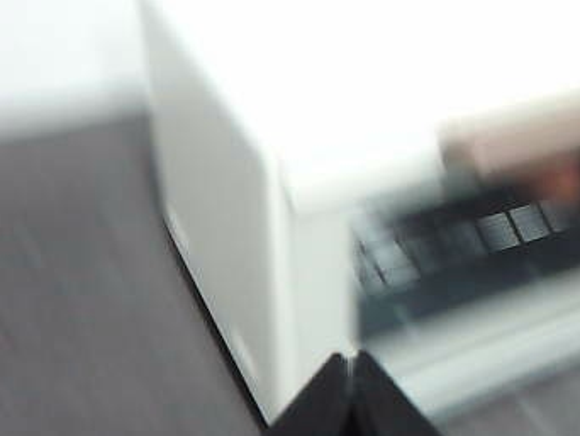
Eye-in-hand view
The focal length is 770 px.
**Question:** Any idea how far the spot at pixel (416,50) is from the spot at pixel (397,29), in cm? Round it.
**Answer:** I'd say 3 centimeters.

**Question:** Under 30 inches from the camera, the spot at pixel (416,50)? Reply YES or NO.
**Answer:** YES

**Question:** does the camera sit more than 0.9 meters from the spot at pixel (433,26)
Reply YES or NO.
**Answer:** NO

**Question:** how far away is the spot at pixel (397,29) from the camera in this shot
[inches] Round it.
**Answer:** About 16 inches from the camera.

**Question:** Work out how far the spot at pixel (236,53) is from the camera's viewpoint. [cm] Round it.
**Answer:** I'd say 37 centimeters.

